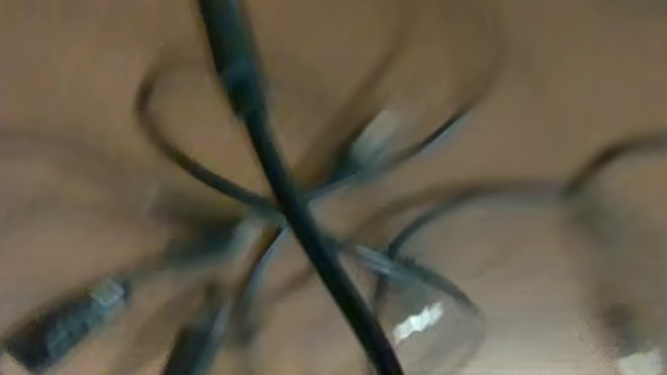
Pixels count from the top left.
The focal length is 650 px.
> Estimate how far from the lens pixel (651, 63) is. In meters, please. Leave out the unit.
0.248
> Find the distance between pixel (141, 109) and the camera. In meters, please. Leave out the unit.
0.225
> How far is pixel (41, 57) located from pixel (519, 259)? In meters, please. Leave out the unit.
0.180
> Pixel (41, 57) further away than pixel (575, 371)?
No
